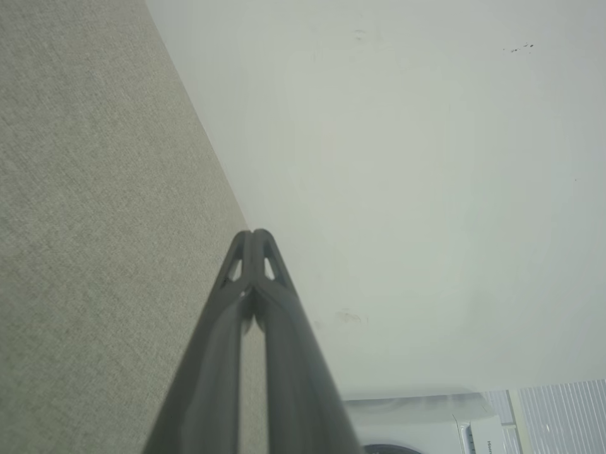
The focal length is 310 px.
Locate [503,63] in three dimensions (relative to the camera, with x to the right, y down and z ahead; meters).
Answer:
(0.354, -0.291, 0.568)

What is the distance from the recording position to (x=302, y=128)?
2.024 ft

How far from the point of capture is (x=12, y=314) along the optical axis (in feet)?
0.422

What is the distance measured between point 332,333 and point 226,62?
83.4 centimetres

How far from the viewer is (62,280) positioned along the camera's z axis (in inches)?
6.12

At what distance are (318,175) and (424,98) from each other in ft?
0.808

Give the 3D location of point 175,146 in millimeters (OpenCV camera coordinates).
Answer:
(-131, -83, 304)

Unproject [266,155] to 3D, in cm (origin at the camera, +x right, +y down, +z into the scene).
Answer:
(-7.7, -15.2, 64.6)

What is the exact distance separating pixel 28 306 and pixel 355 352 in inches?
42.17

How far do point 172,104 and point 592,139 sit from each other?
80.3 centimetres

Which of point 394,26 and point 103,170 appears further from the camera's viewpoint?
point 394,26

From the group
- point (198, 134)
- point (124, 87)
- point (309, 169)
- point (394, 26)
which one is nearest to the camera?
point (124, 87)

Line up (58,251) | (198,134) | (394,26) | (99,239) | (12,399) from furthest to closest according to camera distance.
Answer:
(394,26), (198,134), (99,239), (58,251), (12,399)

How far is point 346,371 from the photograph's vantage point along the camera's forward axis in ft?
3.787

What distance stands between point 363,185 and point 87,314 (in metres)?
0.609

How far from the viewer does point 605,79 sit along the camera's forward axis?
592 millimetres

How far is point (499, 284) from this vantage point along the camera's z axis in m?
0.910

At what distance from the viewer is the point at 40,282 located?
0.143 m

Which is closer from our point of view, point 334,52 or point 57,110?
point 57,110

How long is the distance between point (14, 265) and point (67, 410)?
0.269 feet

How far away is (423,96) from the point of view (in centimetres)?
59.5

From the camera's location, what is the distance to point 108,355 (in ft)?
0.582

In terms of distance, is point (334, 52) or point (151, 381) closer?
point (151, 381)
